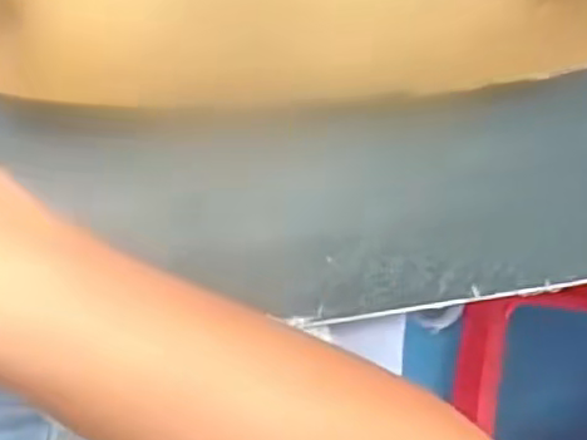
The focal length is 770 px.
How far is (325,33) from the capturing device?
278 millimetres

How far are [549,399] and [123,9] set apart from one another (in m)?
1.051

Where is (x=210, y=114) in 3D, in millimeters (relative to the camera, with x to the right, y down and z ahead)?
(-29, -36, 263)

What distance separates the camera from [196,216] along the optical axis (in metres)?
0.263

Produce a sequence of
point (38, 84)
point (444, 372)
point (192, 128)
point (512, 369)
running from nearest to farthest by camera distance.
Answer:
1. point (38, 84)
2. point (192, 128)
3. point (444, 372)
4. point (512, 369)

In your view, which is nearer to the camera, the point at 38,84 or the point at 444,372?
the point at 38,84

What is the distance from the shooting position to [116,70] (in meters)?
0.255

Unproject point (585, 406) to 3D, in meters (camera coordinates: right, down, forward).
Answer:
(0.406, 0.262, 1.122)

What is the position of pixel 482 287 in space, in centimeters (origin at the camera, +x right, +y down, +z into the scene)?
(6.8, 2.4, 28.6)

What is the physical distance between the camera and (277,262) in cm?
27.1

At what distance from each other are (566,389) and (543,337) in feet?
0.253

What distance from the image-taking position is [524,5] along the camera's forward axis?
27.4cm

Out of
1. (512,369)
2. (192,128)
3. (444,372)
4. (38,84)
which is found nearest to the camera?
(38,84)

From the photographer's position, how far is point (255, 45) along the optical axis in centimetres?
27.5

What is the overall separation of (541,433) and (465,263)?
986mm

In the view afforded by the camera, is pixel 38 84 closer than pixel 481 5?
Yes

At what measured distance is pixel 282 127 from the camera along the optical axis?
0.271 metres

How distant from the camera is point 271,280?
0.886ft

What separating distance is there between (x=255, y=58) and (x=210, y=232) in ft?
0.211

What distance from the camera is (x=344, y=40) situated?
278 millimetres

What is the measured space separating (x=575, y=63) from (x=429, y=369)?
847 millimetres

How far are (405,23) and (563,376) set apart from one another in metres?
0.976

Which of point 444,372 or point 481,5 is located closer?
point 481,5
